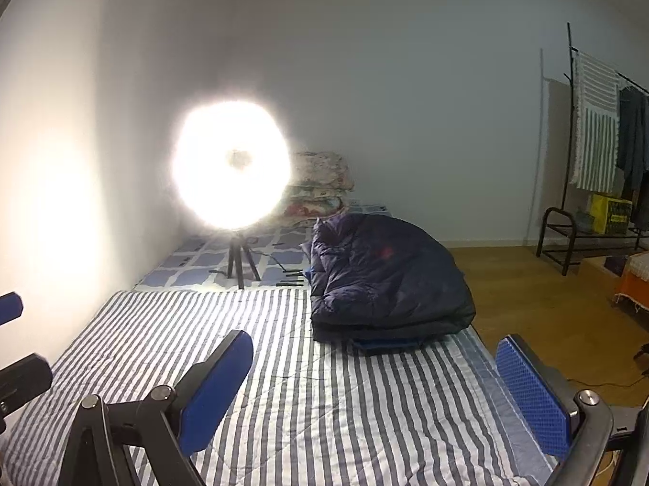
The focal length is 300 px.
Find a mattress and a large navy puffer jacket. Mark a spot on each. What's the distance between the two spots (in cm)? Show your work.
Mattress: at (331, 439), depth ≈ 35.3 cm
Large navy puffer jacket: at (384, 279), depth ≈ 52.1 cm
Offset across the image ≈ 22.9 cm
Depth offset = 52.1 - 35.3 = 16.8 cm
Distance = √(offset across the image² + depth offset²) = √(22.9² + 16.8²) = 28.4 cm
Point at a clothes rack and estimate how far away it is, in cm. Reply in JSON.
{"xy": [567, 230], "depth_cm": 168.4}
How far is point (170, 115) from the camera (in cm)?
90.8
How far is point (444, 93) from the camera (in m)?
1.683
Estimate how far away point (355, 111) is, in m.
1.660
